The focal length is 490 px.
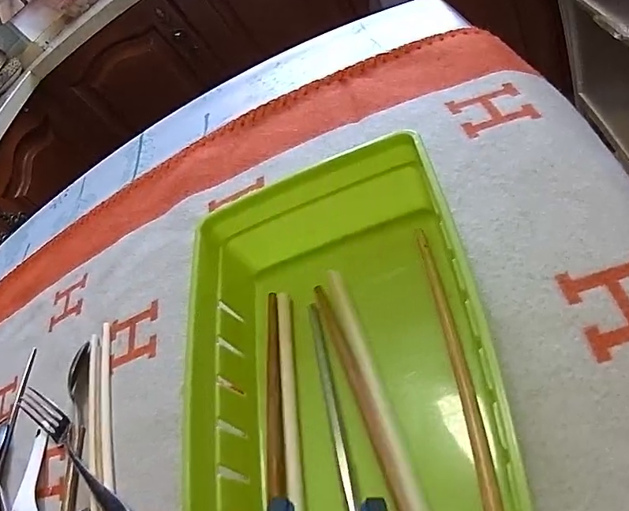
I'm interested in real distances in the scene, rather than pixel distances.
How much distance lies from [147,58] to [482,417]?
3.412 ft

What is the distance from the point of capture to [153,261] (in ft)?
1.102

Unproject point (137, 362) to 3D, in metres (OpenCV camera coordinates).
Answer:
(-0.111, 0.062, 0.283)

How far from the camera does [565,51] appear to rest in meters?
0.976

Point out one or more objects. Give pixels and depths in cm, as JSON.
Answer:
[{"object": "tray", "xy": [197, 396], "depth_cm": 18.4}, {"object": "pale chopstick", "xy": [379, 428], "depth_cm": 18.0}]

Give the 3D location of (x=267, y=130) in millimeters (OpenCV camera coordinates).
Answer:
(-35, -98, 368)

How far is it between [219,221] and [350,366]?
0.102 metres

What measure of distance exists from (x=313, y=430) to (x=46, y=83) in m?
1.096

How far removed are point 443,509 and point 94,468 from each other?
205 millimetres

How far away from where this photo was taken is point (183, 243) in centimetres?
32.8

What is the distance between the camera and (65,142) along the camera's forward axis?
984 mm

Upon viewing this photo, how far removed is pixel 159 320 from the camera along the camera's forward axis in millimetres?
295

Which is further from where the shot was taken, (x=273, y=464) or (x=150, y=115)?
(x=150, y=115)

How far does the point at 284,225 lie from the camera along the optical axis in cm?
25.0

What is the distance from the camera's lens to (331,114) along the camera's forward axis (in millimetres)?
342

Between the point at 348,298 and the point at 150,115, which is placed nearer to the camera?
the point at 348,298

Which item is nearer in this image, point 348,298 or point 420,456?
point 420,456

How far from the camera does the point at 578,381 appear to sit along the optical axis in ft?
0.528
